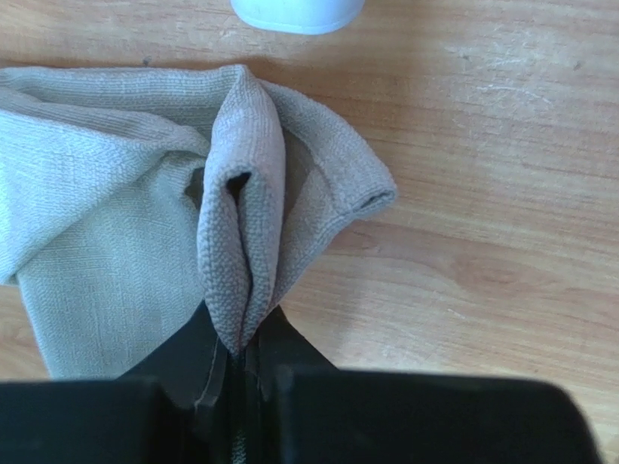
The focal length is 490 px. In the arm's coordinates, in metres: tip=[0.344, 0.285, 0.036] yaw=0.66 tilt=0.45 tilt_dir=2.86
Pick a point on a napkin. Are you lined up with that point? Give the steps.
Napkin: at (102, 218)
Where the gripper would land: (252, 259)
Gap right in the picture ≈ -0.049 m
Gap up in the picture ≈ 0.015 m
Picture right, in the arm's axes = (cos(yaw), sin(yaw)) = (cos(0.66), sin(0.66)) = (0.790, 0.613)
Picture up, in the arm's axes = (-sin(yaw), cos(yaw)) = (-0.613, 0.790)
Move = gap right × picture right + gap up × picture up = -0.049 × (0.790, 0.613) + 0.015 × (-0.613, 0.790) = (-0.048, -0.018) m
Goal = tip + move = (0.344, 0.285) + (-0.048, -0.018) = (0.296, 0.267) m
Distance to move = √((-0.048)² + (-0.018)²) = 0.051 m
Lined up (within 0.02 m)? 0.051 ≥ 0.02, so no
